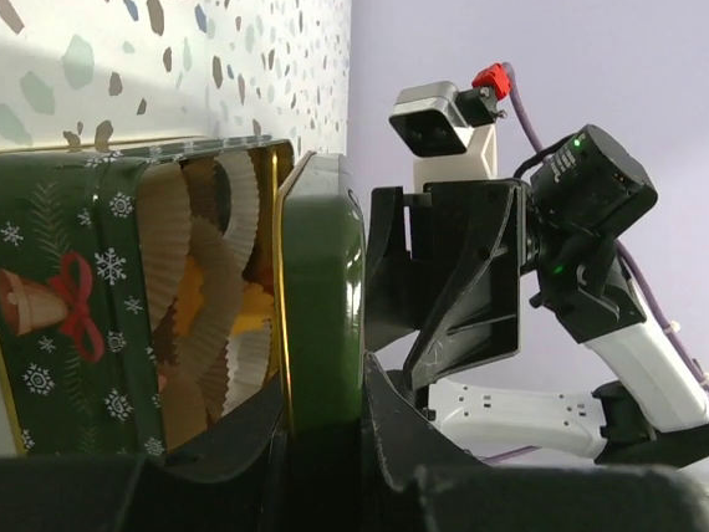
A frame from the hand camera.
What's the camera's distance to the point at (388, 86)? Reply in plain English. Looks like 78.9 cm.
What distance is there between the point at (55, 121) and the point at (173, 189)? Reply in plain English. Estimated: 4.6 cm.
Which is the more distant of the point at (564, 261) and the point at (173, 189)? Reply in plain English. The point at (564, 261) is farther.
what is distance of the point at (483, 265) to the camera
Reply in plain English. 26.2 cm or so.
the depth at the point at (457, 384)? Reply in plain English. I'd estimate 56.6 cm.
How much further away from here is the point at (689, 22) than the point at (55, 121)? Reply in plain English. It's 52.6 cm farther away.
